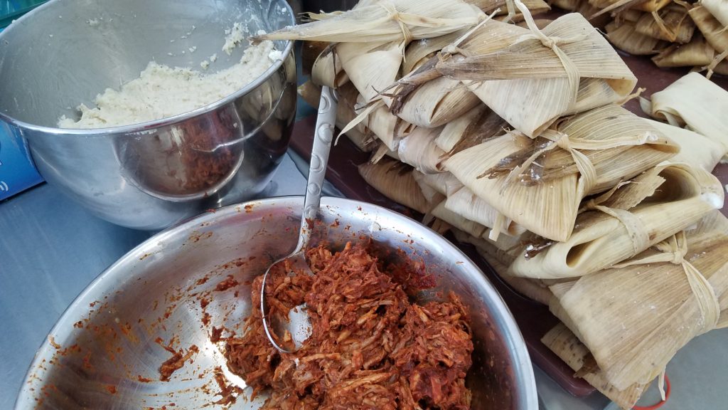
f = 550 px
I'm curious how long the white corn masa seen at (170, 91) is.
18.9 centimeters.
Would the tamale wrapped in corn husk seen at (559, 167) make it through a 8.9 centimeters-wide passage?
Yes.
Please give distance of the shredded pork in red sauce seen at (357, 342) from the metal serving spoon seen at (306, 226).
9.1 centimeters.
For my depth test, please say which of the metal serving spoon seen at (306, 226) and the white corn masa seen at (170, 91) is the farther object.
The white corn masa.
